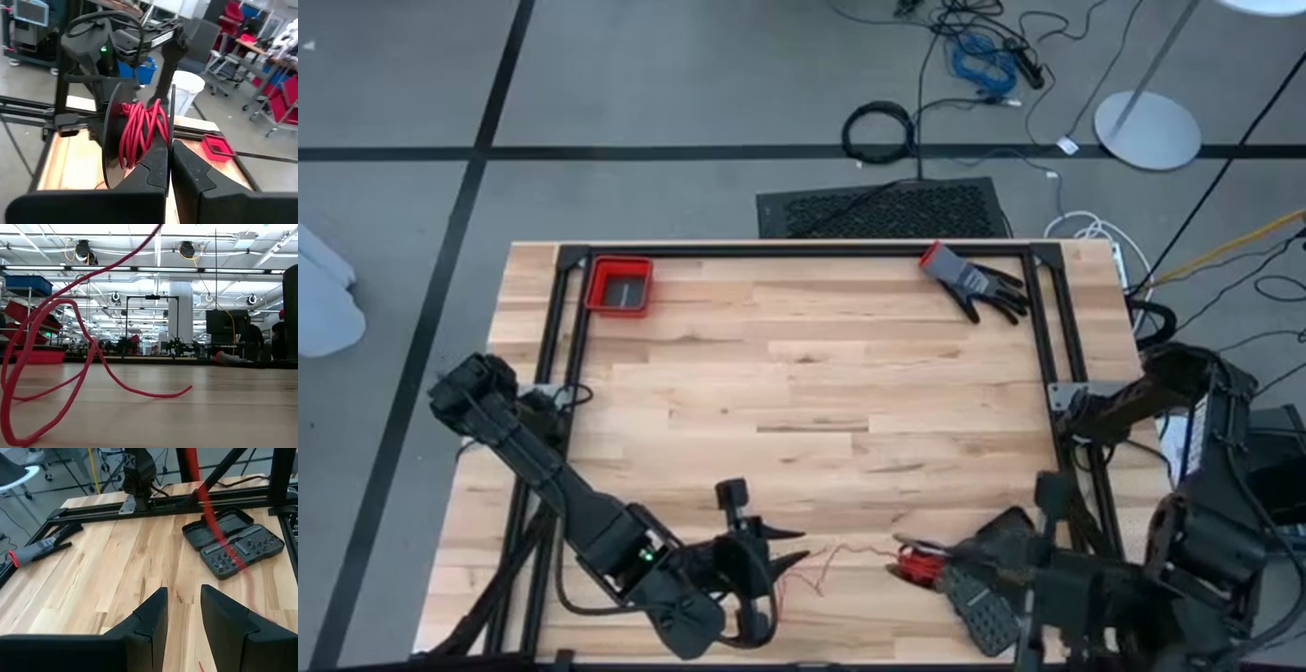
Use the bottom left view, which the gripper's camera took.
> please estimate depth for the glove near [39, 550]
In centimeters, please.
~63.2 centimeters
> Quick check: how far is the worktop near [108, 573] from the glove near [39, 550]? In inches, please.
~10.5 inches
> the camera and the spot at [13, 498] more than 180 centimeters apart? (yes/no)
yes
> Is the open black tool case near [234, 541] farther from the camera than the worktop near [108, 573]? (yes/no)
no
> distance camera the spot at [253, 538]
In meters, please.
~0.423 meters
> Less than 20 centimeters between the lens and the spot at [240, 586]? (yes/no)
no
